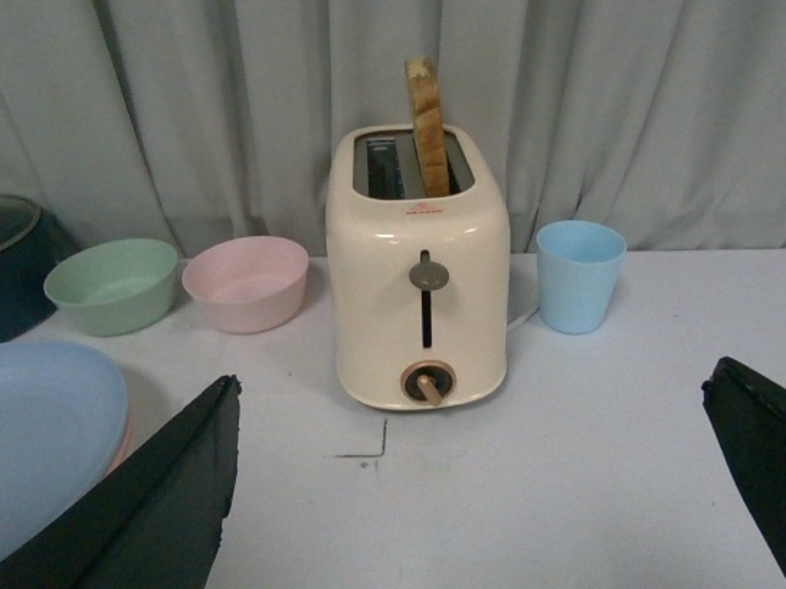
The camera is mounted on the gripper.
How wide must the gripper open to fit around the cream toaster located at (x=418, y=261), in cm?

About 12.2 centimetres.

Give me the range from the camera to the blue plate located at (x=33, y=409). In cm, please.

About 43.9 centimetres.

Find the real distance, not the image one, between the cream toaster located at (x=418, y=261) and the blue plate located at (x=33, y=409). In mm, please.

About 325 millimetres.

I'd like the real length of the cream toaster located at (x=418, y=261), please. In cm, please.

About 19.1 centimetres.

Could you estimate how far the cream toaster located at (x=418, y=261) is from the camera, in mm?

About 368 millimetres.

